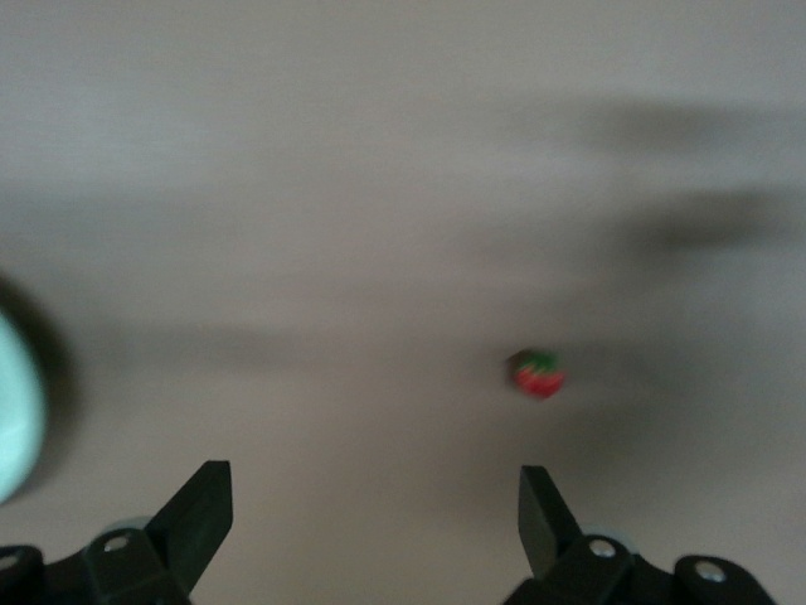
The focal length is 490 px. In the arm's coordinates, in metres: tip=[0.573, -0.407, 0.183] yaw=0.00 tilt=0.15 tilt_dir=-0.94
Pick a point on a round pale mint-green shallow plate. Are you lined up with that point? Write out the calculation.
Round pale mint-green shallow plate: at (23, 412)
Where the gripper would land: (369, 342)
Gap right in the image: about -0.237 m
Gap up in the image: about -0.038 m
Image right, in the arm's axes = (cos(yaw), sin(yaw)) = (cos(0.00), sin(0.00)) = (1.000, 0.000)
Image up, in the arm's axes = (-sin(yaw), cos(yaw)) = (0.000, 1.000)
Move = gap right * image right + gap up * image up = -0.237 * (1.000, 0.000) + (-0.038) * (0.000, 1.000) = (-0.237, -0.038) m
Goal = tip + move = (0.573, -0.407) + (-0.237, -0.038) = (0.336, -0.445) m
Distance to move = sqrt((-0.237)^2 + (-0.038)^2) = 0.240 m
Lined up (within 0.02 m)? 0.240 >= 0.02, so no
